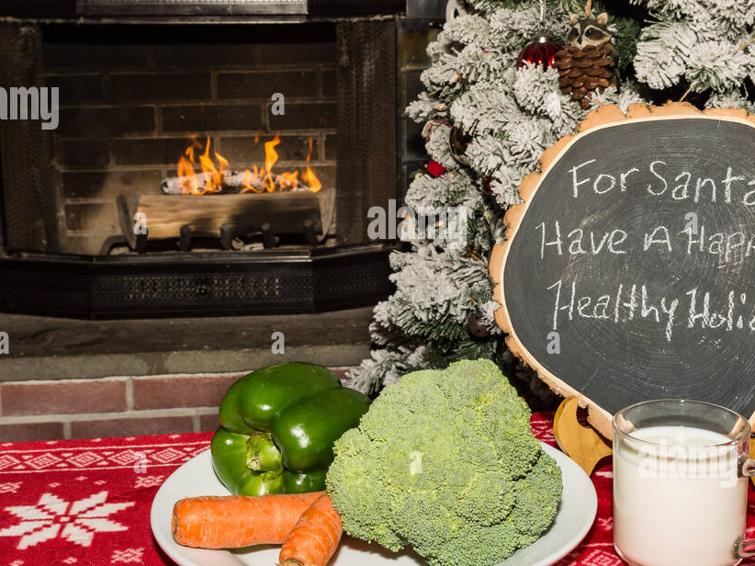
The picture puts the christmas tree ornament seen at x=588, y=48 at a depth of 129.0 centimetres.
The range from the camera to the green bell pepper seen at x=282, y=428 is 91.2 centimetres.
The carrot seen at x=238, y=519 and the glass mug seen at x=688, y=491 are 26.7 centimetres apart.
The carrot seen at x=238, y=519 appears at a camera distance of 86.5 centimetres.
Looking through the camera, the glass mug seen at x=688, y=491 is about 84.9 centimetres away.
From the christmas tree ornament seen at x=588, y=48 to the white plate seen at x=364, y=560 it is 59.2 centimetres.
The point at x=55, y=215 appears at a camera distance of 190.5 centimetres.
